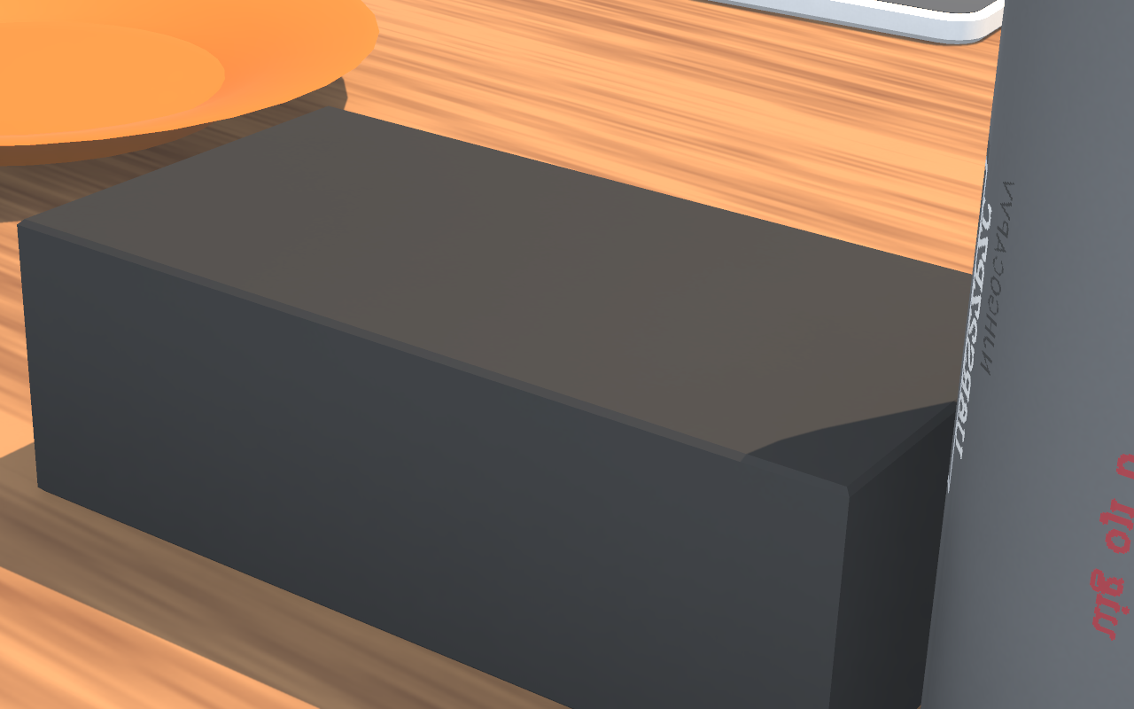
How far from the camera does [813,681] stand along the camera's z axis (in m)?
0.254

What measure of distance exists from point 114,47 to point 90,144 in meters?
0.077

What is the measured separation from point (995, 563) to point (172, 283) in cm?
12.1

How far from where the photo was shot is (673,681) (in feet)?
0.873

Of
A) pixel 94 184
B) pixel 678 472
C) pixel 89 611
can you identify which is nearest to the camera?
pixel 678 472

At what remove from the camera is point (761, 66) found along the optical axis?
0.538 m

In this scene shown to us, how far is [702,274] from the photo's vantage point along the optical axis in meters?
0.298

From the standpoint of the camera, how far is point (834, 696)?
254 mm

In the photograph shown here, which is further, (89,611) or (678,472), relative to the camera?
(89,611)

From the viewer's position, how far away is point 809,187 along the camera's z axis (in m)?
0.460

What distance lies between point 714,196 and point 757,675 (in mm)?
208

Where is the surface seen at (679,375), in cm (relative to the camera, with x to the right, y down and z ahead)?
(1.4, 0.3, 26.8)

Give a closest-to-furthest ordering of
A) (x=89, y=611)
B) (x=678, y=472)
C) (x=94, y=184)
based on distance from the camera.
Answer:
(x=678, y=472), (x=89, y=611), (x=94, y=184)

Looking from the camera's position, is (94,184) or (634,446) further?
(94,184)

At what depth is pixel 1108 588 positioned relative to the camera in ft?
0.722

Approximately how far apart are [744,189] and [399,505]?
0.630 ft

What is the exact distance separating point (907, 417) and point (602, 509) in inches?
1.51

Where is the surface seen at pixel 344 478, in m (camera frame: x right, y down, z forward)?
(-0.030, 0.016, 0.288)

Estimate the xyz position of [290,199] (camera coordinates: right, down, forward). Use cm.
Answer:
(-4.1, -2.3, 31.9)

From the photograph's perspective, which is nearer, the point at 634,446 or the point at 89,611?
the point at 634,446

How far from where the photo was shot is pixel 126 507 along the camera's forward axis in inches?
12.44

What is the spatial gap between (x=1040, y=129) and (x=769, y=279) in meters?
0.086

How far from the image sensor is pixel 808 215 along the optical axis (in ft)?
1.458
